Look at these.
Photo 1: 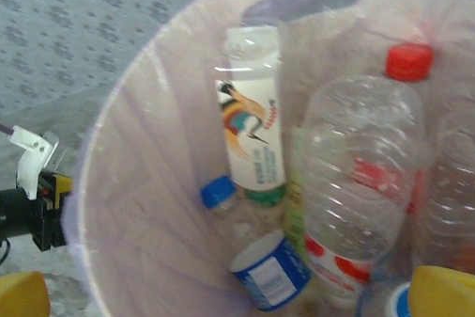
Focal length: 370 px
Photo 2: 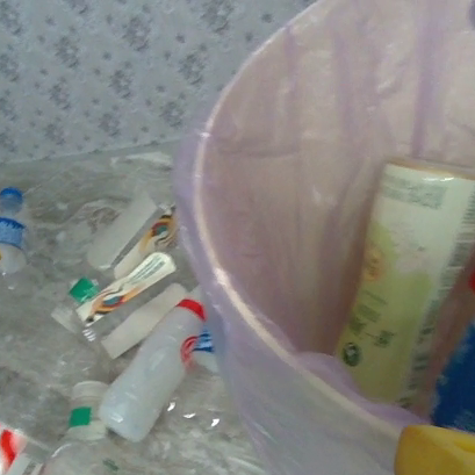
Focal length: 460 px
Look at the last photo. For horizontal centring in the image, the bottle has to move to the right.
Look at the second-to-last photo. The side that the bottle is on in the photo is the right.
